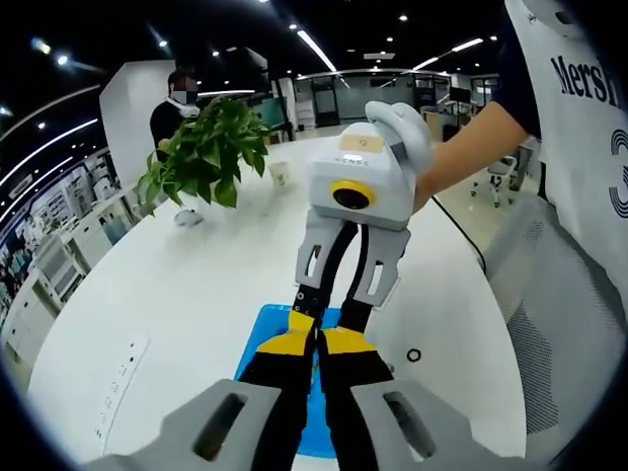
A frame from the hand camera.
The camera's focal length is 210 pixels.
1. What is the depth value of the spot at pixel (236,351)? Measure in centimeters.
25.4 cm.
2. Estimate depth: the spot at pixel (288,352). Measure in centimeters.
8.4 cm.
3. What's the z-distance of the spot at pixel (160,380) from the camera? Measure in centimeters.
20.3 cm.
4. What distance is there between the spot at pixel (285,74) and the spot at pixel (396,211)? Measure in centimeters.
695.1 cm.
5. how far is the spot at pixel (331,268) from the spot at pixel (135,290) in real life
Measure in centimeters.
51.3 cm.
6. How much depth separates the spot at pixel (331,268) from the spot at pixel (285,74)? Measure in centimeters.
489.3 cm.
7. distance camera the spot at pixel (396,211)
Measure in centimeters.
12.9 cm.
